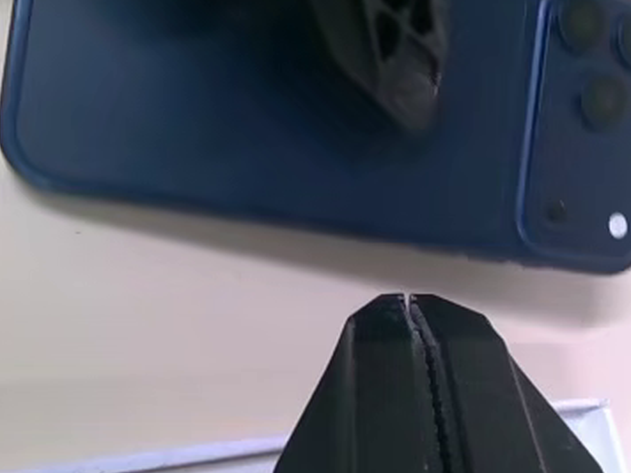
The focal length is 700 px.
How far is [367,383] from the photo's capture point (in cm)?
7.0

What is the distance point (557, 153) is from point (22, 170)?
0.12 meters

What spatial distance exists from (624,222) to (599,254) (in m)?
0.01

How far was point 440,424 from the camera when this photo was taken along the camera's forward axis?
2.57 inches

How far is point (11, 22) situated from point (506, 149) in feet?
0.35

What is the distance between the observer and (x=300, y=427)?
2.84 inches

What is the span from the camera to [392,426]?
0.211 ft

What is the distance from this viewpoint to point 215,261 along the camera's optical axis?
0.16 metres

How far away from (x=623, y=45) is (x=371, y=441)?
149mm

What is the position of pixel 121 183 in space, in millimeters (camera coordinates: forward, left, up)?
(141, 38, 10)

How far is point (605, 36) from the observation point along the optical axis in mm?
174

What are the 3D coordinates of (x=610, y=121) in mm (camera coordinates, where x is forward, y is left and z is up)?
(173, -74, 29)

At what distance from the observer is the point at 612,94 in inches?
6.83

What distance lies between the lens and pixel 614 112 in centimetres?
17.4

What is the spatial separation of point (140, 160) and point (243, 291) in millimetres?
36

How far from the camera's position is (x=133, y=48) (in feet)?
0.45

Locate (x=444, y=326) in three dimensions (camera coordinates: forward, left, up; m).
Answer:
(0.078, -0.015, -0.010)
